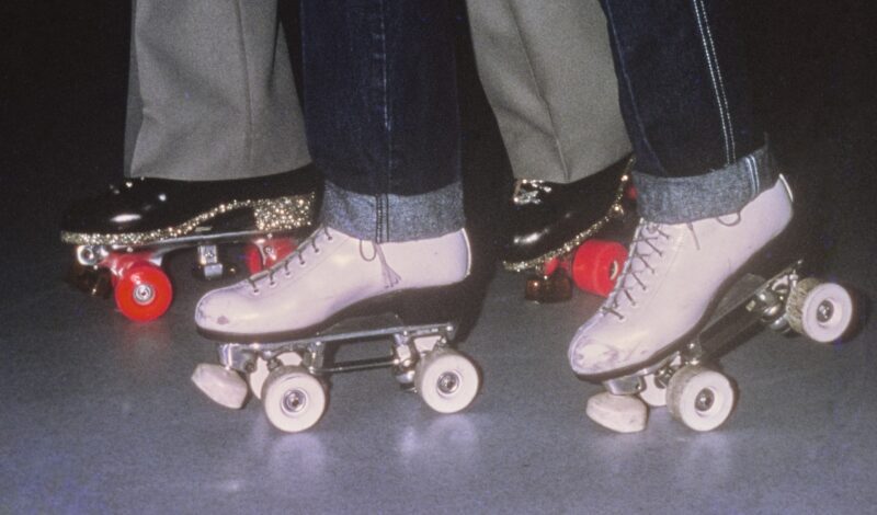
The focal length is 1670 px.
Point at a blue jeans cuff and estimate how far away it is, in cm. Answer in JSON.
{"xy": [705, 190], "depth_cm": 146.7}
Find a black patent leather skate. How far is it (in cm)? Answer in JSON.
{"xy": [182, 222], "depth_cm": 190.5}
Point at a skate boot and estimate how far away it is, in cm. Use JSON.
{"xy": [336, 284], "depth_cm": 157.1}
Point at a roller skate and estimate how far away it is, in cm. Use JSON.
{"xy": [337, 315], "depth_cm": 158.9}
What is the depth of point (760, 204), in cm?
150.5
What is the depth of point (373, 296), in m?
1.586
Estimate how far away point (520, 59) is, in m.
1.807
